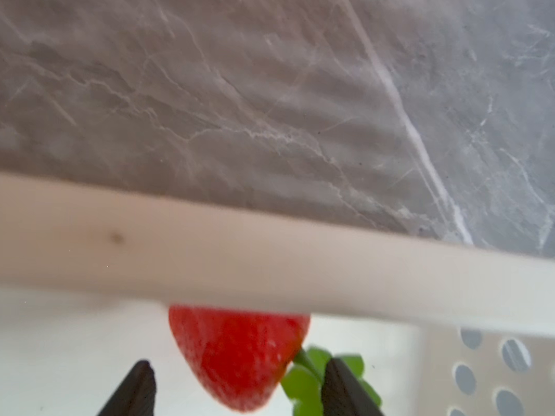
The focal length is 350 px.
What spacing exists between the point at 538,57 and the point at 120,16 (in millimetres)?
176

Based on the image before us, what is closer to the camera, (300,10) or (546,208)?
(300,10)

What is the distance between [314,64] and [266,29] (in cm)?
2.1

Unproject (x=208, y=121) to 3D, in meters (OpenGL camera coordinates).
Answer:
(-0.024, 0.028, -0.118)

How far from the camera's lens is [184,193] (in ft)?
0.386

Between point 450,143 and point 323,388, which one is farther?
point 450,143

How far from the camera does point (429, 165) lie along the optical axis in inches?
5.86

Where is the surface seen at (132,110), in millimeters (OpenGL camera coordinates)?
(-48, 30, -110)

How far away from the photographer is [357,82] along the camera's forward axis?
0.444 feet

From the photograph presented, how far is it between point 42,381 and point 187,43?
0.372ft

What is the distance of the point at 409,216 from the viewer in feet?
0.484

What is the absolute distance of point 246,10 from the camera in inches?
4.70

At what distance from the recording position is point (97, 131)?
0.351 ft

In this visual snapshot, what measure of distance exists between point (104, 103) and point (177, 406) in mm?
100

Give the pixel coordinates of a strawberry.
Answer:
(240, 355)

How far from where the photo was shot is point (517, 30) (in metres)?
0.158

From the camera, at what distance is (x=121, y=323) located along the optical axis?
11.5 cm

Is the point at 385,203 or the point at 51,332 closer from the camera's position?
the point at 51,332
